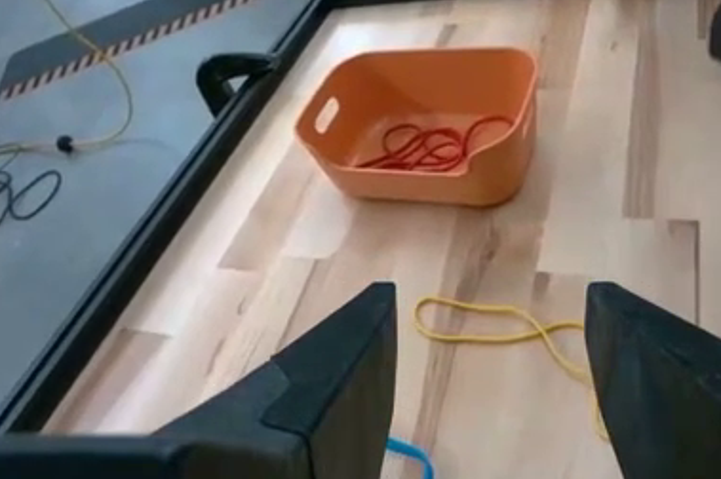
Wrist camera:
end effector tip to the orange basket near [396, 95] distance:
0.375 metres.
